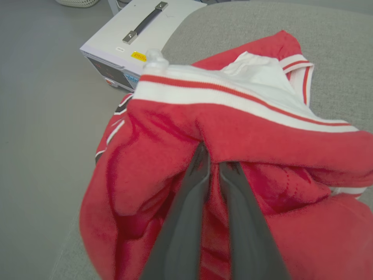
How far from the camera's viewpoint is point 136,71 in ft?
1.690

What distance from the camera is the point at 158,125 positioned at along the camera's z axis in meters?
0.111

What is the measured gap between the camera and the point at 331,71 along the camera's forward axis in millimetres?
184

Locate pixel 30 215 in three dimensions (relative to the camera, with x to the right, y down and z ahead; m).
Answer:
(-0.487, 0.235, 0.631)

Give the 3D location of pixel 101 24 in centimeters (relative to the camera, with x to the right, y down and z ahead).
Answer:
(-40.1, -55.0, 90.9)

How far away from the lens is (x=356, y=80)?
0.568ft

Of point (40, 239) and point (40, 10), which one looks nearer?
point (40, 239)

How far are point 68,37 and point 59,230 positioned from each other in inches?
32.82

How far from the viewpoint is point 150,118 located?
0.112 meters

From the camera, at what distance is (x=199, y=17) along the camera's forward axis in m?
0.286

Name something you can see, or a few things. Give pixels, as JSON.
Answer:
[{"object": "garment", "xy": [277, 143]}]

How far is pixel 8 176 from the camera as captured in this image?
0.695 m

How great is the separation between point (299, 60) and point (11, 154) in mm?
936

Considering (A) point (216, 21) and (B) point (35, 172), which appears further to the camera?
(B) point (35, 172)

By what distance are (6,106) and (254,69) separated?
1.033m

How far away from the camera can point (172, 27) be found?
0.552 meters

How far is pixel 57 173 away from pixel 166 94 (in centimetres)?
70.6
